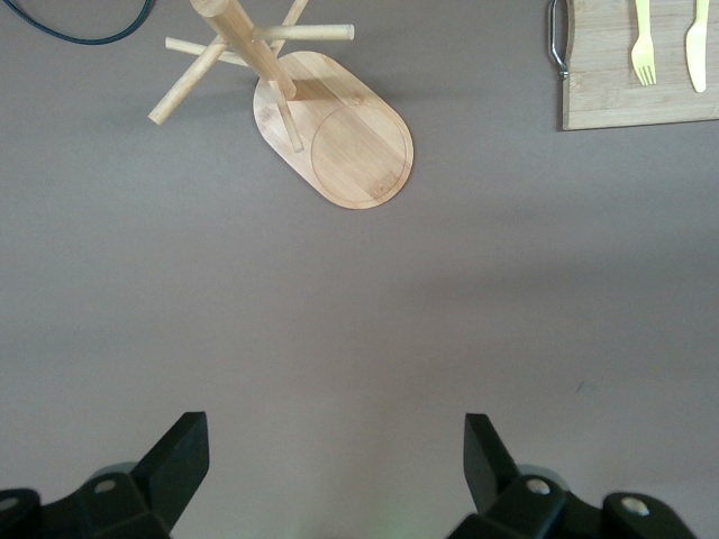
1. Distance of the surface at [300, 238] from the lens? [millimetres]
579
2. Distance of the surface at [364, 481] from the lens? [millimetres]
658
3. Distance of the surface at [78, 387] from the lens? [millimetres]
620
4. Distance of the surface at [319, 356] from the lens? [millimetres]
615
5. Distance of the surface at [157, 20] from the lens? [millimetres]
522
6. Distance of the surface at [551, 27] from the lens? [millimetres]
527
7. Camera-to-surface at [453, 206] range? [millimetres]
573
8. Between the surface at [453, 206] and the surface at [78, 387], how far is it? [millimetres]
587
